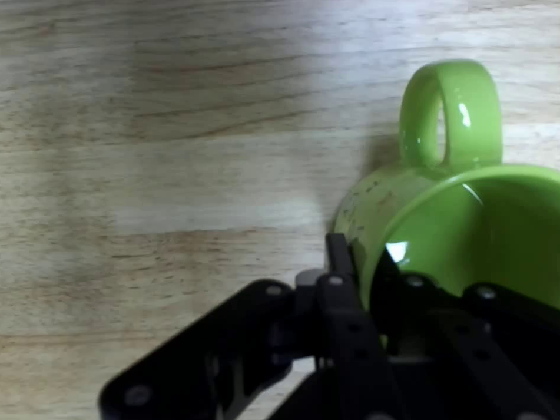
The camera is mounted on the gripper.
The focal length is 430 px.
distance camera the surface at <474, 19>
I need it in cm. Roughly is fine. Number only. 21
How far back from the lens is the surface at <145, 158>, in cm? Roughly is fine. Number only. 23
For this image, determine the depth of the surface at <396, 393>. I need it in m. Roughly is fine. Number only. 0.08
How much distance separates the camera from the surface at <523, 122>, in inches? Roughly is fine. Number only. 9
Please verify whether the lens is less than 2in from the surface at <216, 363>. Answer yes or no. no
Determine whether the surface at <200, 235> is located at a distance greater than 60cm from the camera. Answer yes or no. no
